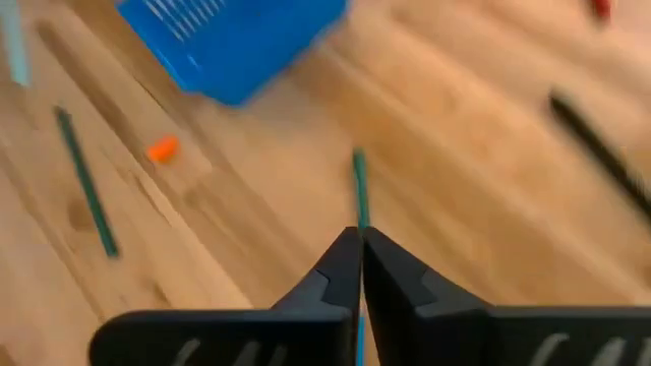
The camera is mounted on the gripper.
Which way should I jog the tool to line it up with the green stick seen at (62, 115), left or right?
left
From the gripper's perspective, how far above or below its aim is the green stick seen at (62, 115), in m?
0.011 m up
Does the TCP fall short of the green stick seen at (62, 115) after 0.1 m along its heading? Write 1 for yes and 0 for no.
1
